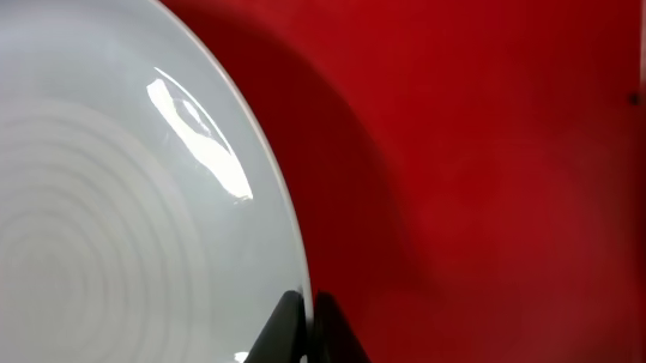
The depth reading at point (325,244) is 10.9 centimeters.
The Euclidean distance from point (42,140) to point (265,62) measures 7.3 centimeters.
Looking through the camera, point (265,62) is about 10.7 centimeters away.
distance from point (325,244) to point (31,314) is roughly 9.8 centimeters
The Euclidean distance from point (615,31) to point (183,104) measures 11.0 centimeters.
